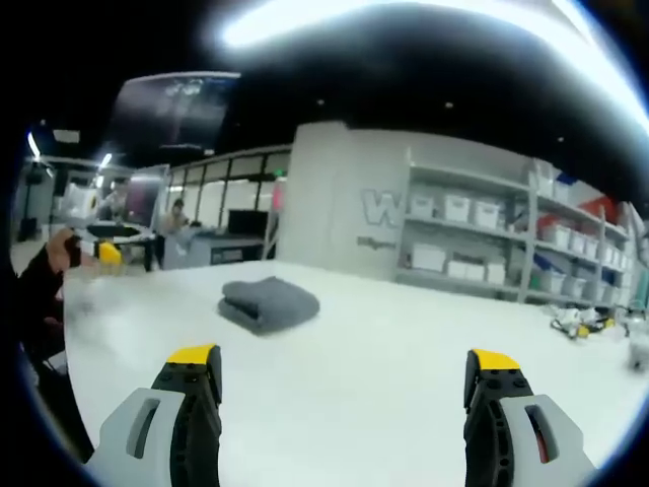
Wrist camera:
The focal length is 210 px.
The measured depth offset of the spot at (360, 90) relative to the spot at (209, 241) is 1.3 feet.
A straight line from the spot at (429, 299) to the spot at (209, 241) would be 7.7 feet long.
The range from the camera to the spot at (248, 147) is 14.0 feet.
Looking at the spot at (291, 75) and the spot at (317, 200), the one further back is the spot at (317, 200).
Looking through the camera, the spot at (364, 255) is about 10.8 feet away.
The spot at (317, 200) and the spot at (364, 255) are 3.9 feet apart.
